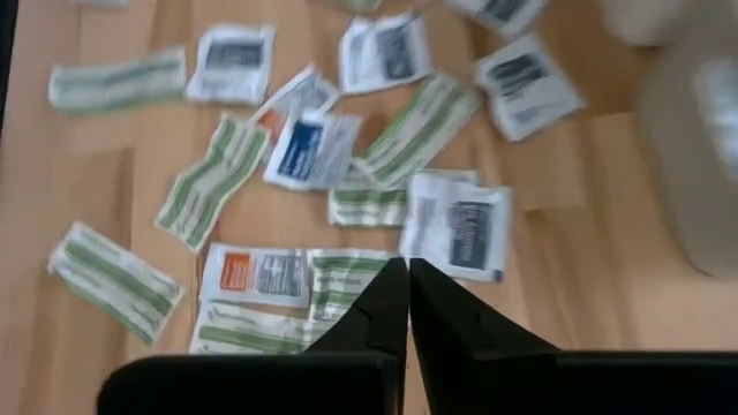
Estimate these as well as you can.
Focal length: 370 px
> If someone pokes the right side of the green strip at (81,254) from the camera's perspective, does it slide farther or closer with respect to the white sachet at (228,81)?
Farther.
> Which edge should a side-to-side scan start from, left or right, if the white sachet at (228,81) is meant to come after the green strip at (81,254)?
Left.
